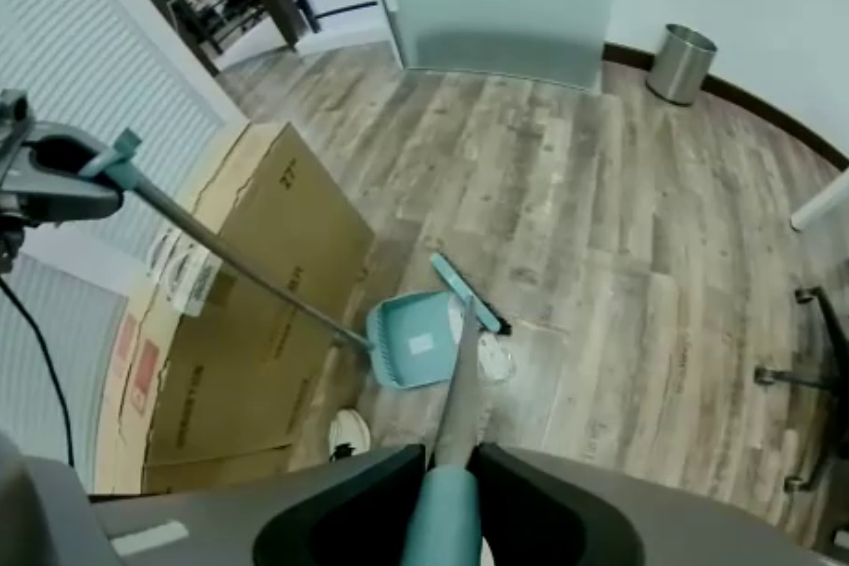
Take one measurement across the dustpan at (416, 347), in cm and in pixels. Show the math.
Real span ~ 24.0 cm
Edge pixels: (412, 295), (419, 385)
Span in the image = sqrt((419 - 412)**2 + (385 - 295)**2) = 90 px
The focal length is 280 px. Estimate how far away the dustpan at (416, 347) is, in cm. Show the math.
Distance from the camera = focal length * real span / span in the image = 280 * 24.0 / 90 = 74.7 cm
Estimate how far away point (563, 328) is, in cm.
69.1
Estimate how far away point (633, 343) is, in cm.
65.3
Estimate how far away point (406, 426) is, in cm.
67.9
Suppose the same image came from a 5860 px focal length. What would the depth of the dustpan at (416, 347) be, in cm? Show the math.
Distance from the camera = focal length * real span / span in the image = 5860 * 24.0 / 90 = 1562.7 cm
